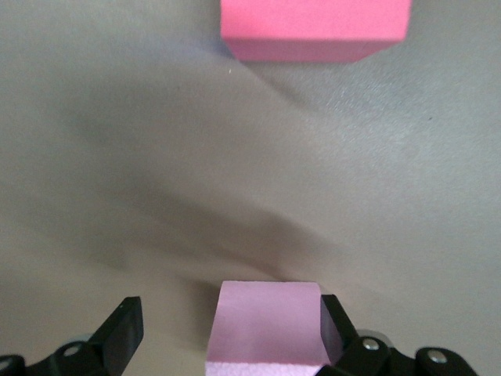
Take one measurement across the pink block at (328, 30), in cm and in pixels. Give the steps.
True size ≈ 5.8 cm
Edge pixels: (221, 30), (406, 30)
Apparent size = 406 − 221 = 185 px
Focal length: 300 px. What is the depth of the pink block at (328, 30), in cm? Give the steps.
Distance = focal length × true size / apparent size = 300 × 5.8 / 185 = 9.4 cm
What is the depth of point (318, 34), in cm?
9.5
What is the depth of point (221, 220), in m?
0.18
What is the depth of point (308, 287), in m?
0.18
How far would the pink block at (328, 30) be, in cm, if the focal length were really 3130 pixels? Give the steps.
Distance = focal length × true size / apparent size = 3130 × 5.8 / 185 = 98.1 cm
